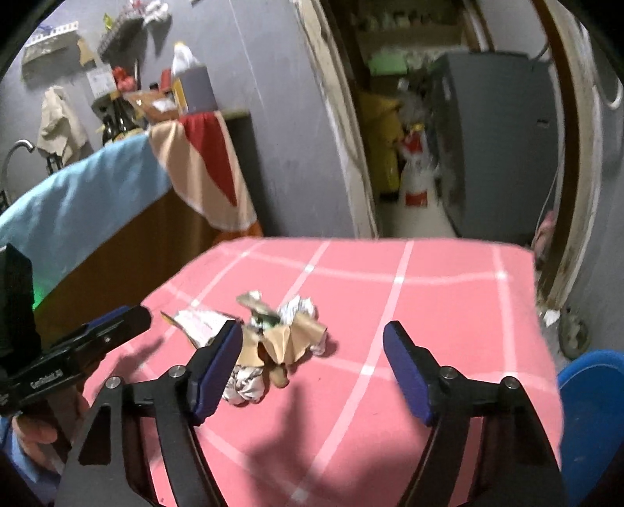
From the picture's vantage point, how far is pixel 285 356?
0.543 ft

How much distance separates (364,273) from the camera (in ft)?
0.831

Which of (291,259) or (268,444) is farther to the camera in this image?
(291,259)

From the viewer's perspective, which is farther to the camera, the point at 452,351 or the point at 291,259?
the point at 291,259

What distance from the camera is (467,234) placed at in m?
0.863

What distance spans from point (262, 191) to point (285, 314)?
54.1 cm

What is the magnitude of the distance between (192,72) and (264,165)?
331 mm

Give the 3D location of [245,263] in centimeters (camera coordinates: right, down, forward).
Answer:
(-8.6, 0.5, 31.4)

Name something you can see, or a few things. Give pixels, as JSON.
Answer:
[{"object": "blue round container", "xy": [592, 409]}]

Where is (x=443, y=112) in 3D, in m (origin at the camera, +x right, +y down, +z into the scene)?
(0.594, -0.655, 0.796)

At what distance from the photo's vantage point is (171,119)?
465mm

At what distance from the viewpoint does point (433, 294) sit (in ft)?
0.643

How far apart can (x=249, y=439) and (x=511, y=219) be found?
1.109m

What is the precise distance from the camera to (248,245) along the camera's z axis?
1.185ft

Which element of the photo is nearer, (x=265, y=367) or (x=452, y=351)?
(x=452, y=351)

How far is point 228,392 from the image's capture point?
0.487 ft

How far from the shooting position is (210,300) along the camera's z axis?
0.267 m

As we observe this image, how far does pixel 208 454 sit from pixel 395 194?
160.9 cm
